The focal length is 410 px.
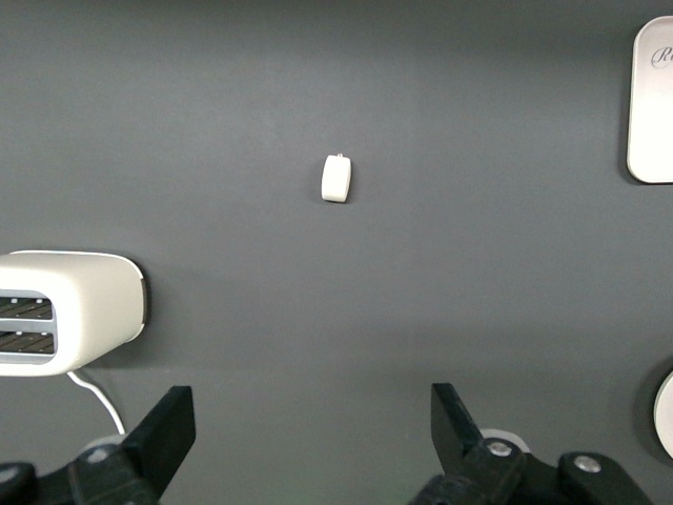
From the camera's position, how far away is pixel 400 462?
2.123ft

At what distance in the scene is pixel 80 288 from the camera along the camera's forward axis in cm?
48.6

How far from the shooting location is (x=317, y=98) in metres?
0.588

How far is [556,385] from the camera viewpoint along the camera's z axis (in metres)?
0.622

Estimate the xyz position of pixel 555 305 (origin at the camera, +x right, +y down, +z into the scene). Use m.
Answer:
(0.324, 0.073, 0.609)

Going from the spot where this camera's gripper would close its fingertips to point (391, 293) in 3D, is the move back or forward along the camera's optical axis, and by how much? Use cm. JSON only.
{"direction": "forward", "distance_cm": 45.2}

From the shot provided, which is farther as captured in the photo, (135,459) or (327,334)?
(327,334)

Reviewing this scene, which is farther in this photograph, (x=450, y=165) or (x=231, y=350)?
(x=231, y=350)

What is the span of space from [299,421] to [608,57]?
0.702 metres

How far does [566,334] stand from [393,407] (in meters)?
0.286

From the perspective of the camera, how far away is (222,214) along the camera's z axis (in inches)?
24.12

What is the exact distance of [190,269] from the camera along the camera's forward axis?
24.60 inches

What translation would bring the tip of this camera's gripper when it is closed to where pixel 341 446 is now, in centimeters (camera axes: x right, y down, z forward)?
(1.3, 24.0, 48.4)

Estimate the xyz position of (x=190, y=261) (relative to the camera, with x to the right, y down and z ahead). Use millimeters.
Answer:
(-228, 7, 623)

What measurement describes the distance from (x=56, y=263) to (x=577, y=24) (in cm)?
77.8

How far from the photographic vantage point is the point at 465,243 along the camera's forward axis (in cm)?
60.3

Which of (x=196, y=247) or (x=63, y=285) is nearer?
(x=63, y=285)

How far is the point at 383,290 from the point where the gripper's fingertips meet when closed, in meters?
0.459

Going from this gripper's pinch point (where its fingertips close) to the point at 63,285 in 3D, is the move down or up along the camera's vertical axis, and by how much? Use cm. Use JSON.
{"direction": "up", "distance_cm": 2.9}

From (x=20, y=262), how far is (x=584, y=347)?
80.0cm

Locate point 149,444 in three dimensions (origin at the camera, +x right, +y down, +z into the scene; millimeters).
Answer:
(-55, 54, 117)

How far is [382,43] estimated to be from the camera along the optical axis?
0.575 metres

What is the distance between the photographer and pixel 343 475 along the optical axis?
2.145ft

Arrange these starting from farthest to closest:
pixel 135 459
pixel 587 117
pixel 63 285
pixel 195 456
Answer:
pixel 195 456 > pixel 587 117 > pixel 63 285 > pixel 135 459

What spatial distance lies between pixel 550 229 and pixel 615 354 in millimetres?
217

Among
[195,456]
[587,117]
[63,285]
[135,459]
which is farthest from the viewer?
[195,456]

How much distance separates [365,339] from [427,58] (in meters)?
0.420
